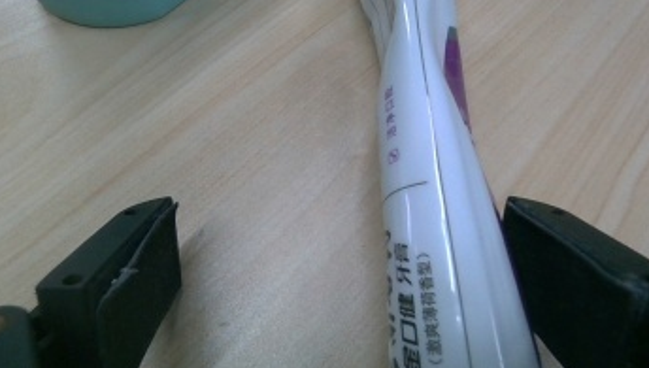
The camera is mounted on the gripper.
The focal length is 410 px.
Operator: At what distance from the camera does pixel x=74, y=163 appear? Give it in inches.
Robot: 4.6
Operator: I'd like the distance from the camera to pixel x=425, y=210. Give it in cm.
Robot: 7.9
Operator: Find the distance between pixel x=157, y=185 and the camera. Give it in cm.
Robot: 11.6
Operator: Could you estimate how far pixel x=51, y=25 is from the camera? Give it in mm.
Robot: 145
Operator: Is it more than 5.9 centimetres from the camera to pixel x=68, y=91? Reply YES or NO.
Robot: YES.
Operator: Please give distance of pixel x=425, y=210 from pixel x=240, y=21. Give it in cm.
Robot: 11.0
